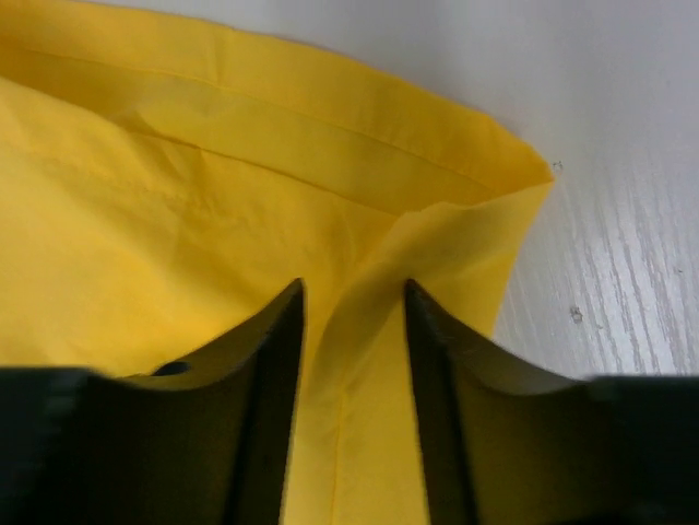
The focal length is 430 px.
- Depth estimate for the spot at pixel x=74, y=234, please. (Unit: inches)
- The camera is 9.5 inches from the spot at pixel x=74, y=234.
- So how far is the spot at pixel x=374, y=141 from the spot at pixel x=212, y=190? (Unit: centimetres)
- My estimate is 8.9 centimetres.
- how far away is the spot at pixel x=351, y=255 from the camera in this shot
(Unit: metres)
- Roughly 0.211 metres.
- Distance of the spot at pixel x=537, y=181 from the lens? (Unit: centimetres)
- The depth is 18.1 centimetres.
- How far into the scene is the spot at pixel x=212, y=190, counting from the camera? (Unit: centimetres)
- 22.4 centimetres.
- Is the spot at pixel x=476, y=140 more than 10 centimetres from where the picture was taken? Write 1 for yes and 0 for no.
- 1
